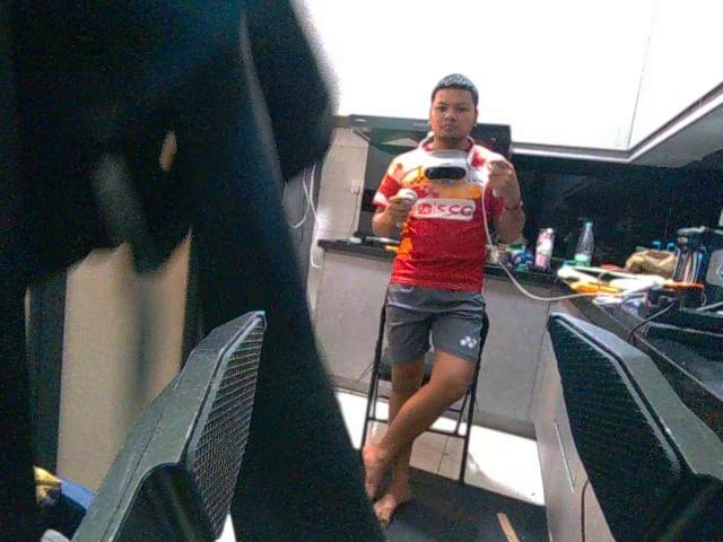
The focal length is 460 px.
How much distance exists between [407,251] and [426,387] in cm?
39.4

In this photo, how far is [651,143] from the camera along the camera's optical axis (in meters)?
1.484

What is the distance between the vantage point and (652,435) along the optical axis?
0.071m

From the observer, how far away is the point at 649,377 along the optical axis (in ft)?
0.264

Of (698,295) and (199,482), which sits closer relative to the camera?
(199,482)

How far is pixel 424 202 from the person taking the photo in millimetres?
1339

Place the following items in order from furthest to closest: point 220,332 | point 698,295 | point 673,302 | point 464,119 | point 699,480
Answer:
point 464,119 > point 698,295 > point 673,302 > point 220,332 > point 699,480

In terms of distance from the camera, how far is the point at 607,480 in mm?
85

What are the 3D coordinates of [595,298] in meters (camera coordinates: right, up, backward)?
(0.546, -0.079, -1.081)

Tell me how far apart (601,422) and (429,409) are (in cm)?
121.0

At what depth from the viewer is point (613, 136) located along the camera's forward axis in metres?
1.708

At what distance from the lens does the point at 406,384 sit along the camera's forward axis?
1.354 m

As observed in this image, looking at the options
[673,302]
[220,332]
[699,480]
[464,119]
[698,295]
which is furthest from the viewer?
[464,119]

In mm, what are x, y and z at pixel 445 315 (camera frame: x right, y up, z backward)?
(229, -141, -1290)

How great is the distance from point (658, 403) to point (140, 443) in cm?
8.2

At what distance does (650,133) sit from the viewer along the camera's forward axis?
1490 millimetres

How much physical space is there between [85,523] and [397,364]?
1324 millimetres

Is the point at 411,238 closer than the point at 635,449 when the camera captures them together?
No

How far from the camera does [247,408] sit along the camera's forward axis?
9.6cm

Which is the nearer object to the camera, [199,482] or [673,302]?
[199,482]

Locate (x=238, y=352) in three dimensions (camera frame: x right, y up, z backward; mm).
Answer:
(-25, -17, -90)
